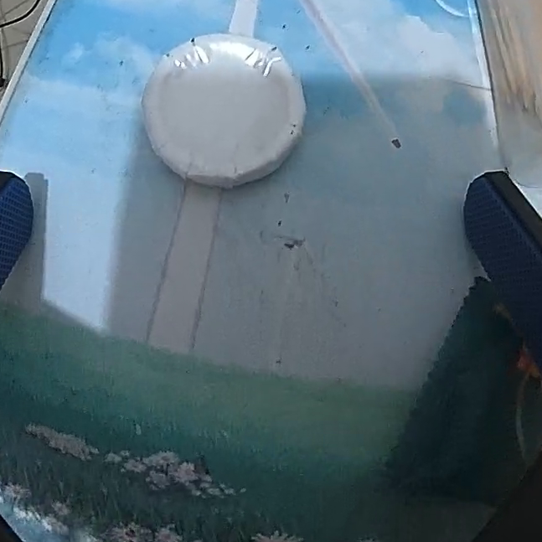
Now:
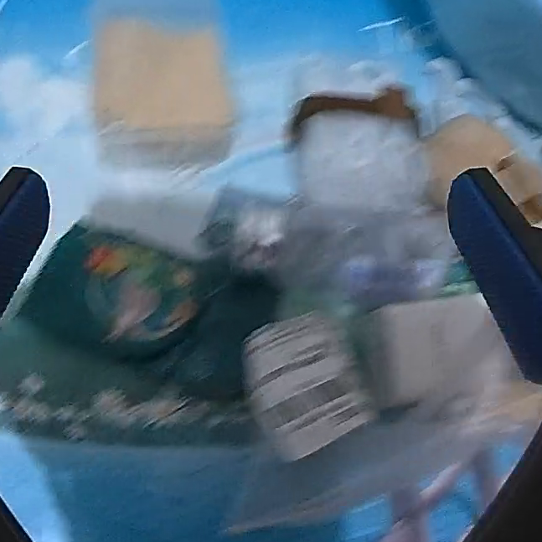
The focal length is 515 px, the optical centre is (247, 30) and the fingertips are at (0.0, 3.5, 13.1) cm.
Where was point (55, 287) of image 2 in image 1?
[451, 402]
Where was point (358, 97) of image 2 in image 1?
out of view
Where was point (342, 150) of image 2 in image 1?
out of view
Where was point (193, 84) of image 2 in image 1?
out of view
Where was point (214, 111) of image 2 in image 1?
out of view
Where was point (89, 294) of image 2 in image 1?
[516, 417]
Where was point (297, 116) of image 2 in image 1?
out of view
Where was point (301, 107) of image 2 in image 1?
out of view
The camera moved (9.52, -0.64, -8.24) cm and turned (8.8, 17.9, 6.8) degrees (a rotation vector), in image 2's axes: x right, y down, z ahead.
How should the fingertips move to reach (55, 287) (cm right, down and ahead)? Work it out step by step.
Same point in image 1: (451, 402)
Lens distortion: too large to triangulate
Depth ≈ 15.5 cm
Right of the camera ≈ -6.7 cm
Down from the camera ≈ 9.0 cm
From the fingertips = (right, down, depth) − fingertips = (-6.7, 9.0, 15.5) − (0.0, 3.5, 13.1) = (-6.7, 5.5, 2.4) cm
If I closed now, would that point be between the fingertips? no
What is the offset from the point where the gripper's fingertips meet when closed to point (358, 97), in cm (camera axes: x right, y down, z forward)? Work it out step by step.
Same point in image 1: out of view, so can't triangulate
Depth ≈ 21.4 cm
Right of the camera = (x − centre x) × depth ÷ focal length = (358 − 247) × 21.4 ÷ 515 = 4.6 cm
Down from the camera = (y − centre y) × depth ÷ focal length = (97 − 30) × 21.4 ÷ 515 = 2.8 cm
From the fingertips = (right, down, depth) − fingertips = (4.6, 2.8, 21.4) − (0.0, 3.5, 13.1) = (4.6, -0.7, 8.3) cm
If I closed now, would that point be between the fingertips? no
